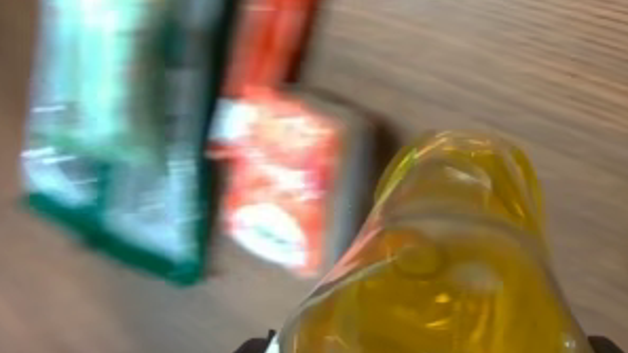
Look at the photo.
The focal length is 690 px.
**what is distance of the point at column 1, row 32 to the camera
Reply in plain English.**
The point at column 1, row 32 appears at a camera distance of 48.5 cm.

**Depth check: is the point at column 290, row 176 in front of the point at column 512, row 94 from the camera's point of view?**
No

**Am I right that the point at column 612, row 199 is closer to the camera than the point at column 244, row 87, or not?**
Yes

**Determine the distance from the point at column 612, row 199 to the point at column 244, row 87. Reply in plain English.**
Measured point to point, the point at column 612, row 199 and the point at column 244, row 87 are 17.5 cm apart.

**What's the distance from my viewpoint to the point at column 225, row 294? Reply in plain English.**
The distance between the lens and the point at column 225, row 294 is 37.9 cm.

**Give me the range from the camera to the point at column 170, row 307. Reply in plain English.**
The camera is separated from the point at column 170, row 307 by 41.0 cm.

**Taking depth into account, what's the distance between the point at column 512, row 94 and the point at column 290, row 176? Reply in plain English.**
A string stretched from the point at column 512, row 94 to the point at column 290, row 176 would measure 9.9 cm.

